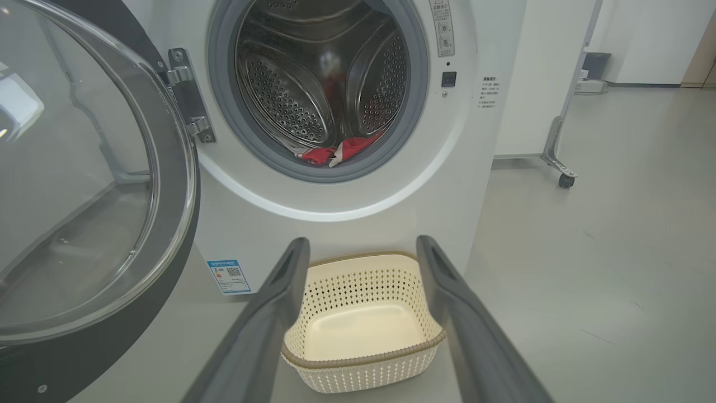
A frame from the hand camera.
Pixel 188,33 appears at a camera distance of 370 mm.
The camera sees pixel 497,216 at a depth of 893 mm.
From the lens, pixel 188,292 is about 681 mm away.
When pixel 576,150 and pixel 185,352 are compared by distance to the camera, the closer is pixel 185,352.
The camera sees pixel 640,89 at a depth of 2254 mm.
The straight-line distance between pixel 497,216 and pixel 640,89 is 2686 mm.
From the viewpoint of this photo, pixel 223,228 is 530 mm away.
